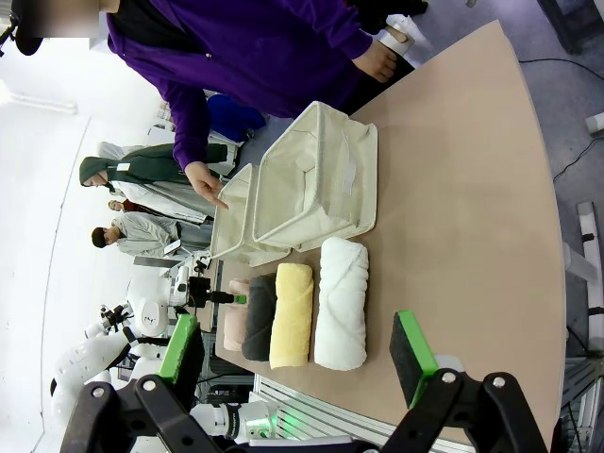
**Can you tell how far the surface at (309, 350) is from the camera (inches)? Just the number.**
27.0

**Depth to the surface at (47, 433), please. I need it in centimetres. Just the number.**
311.4

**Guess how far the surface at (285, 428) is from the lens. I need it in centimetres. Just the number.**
96.2

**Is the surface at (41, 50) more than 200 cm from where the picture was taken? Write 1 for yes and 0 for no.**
1

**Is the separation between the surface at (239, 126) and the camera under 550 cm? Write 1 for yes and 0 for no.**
1

